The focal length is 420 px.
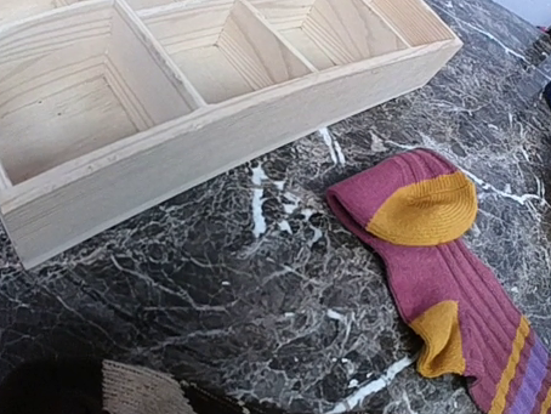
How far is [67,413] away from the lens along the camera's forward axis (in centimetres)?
11.1

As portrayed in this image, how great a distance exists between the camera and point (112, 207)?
15.0cm

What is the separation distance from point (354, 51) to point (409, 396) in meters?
0.209

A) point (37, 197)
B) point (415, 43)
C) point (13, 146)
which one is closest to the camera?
point (37, 197)

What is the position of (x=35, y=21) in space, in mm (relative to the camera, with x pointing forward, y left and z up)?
(138, 94, 78)

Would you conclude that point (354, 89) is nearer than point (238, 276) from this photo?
No

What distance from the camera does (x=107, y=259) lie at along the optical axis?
16.1cm

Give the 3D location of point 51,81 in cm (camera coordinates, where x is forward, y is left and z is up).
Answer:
(17.3, 10.5, 6.2)

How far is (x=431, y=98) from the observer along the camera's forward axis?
1.034 ft

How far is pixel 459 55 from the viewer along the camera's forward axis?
38.5 cm

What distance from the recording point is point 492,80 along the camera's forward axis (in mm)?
394

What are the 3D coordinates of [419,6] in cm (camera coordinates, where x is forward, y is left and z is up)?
(28.3, -11.2, 15.3)

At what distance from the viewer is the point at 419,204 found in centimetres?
21.2

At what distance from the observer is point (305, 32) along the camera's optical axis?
282 millimetres

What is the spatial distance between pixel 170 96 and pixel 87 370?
0.108 metres

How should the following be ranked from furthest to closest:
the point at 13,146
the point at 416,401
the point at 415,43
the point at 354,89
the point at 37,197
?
the point at 415,43
the point at 354,89
the point at 416,401
the point at 13,146
the point at 37,197

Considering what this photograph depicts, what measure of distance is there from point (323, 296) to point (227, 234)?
0.176 ft

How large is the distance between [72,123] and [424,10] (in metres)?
0.258

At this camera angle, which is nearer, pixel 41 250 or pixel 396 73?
pixel 41 250

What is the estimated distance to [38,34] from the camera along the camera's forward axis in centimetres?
14.4

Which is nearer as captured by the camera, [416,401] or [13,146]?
[13,146]

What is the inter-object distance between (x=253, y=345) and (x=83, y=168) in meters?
0.100

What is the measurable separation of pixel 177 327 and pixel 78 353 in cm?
4.2
